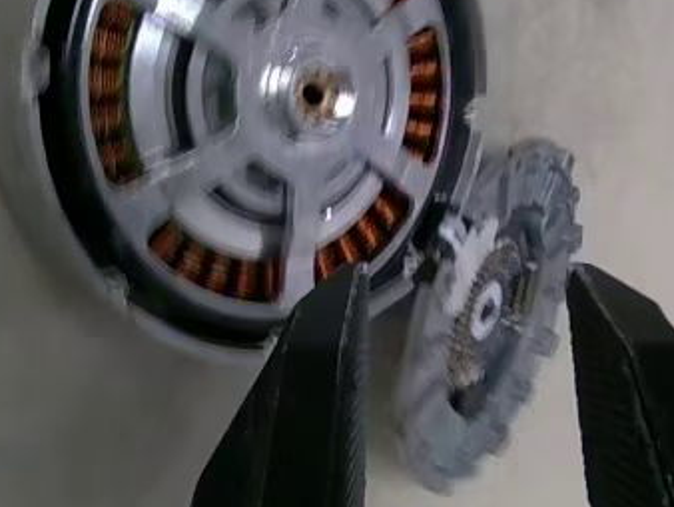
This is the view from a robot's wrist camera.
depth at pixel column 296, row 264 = 0.124 meters
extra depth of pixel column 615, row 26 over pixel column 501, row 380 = 0.037 meters
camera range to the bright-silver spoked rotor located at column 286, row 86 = 0.116 meters
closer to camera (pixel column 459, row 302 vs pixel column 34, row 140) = pixel column 34, row 140
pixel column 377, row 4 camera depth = 0.127 meters
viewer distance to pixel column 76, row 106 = 0.101 meters
